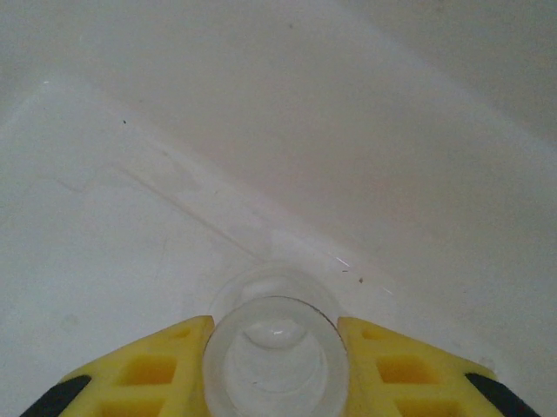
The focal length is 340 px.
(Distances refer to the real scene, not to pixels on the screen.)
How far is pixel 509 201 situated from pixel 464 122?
4.7cm

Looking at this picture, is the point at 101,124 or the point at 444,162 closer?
the point at 101,124

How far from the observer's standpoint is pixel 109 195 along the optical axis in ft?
0.499

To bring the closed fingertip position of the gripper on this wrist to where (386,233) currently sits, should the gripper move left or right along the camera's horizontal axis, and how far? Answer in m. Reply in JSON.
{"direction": "right", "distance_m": 0.055}

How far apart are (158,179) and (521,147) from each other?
18.7 centimetres

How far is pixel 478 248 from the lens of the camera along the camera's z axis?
171mm

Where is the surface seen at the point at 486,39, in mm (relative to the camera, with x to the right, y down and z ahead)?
(117, -94, 186)

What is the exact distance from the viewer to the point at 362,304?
0.156 meters

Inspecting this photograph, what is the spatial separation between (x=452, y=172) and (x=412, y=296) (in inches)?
2.64

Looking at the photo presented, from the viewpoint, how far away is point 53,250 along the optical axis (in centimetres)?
14.7

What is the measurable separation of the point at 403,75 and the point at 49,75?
6.72 inches

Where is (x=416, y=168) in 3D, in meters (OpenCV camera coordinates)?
(0.073, -0.021, 0.173)

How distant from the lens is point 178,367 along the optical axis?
0.216 feet

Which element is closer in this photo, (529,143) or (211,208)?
(211,208)

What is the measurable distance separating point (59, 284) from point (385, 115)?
172mm

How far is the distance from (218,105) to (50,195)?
0.086 meters

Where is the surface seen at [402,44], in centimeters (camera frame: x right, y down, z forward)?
(6.9, -8.8, 18.0)

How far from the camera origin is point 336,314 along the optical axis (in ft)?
0.509

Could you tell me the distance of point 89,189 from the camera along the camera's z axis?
152 mm

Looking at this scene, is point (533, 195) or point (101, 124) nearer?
point (101, 124)

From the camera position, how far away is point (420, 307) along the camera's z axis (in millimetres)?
160

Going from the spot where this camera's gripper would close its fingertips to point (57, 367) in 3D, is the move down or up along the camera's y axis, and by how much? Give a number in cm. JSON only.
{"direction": "down", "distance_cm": 3.2}

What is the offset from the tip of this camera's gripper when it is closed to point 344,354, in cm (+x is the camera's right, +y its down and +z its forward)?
(1.5, -0.3, -1.7)

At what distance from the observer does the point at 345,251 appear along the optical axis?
0.161 m

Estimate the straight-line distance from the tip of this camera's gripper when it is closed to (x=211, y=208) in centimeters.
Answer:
7.8
